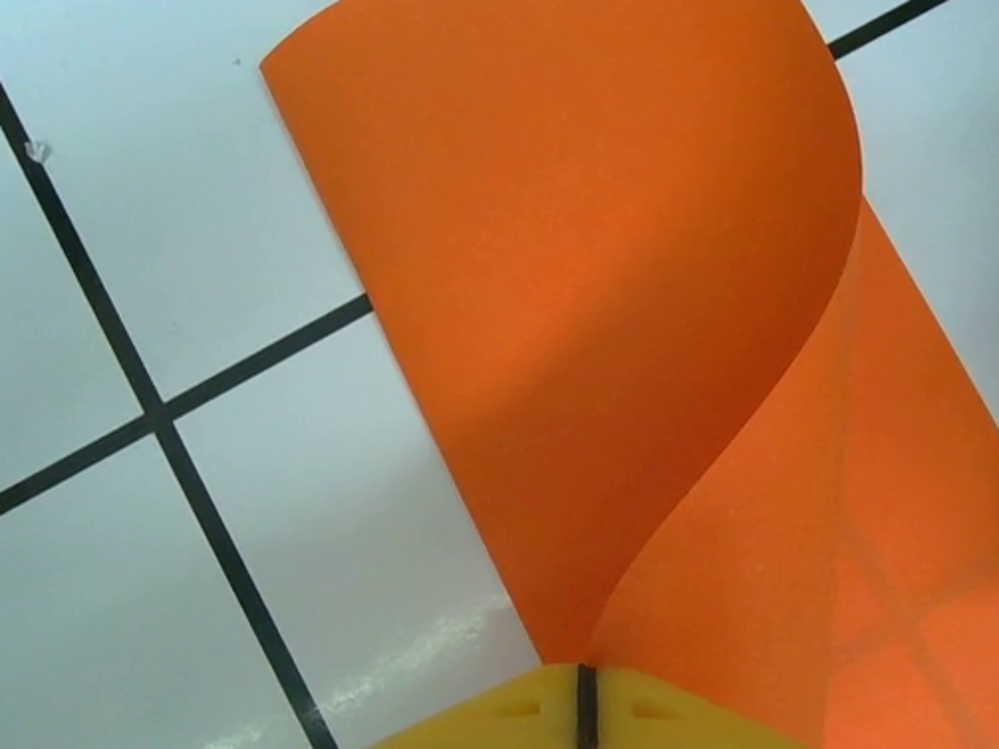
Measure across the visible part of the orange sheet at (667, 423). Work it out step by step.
Actual size ≈ 9.4 cm
Opposite edges: (475, 520), (917, 298)
Size in the image = sqrt((917 - 475)^2 + (520 - 298)^2) = 495 px
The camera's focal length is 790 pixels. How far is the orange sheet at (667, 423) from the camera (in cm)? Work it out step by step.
Distance from the camera = focal length * actual size / size in the image = 790 * 9.4 / 495 = 15.0 cm
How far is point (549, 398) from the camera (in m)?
0.147
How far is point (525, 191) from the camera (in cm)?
15.3
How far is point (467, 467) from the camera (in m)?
0.145
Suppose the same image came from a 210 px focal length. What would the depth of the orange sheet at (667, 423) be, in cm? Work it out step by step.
Distance from the camera = focal length * actual size / size in the image = 210 * 9.4 / 495 = 4.0 cm
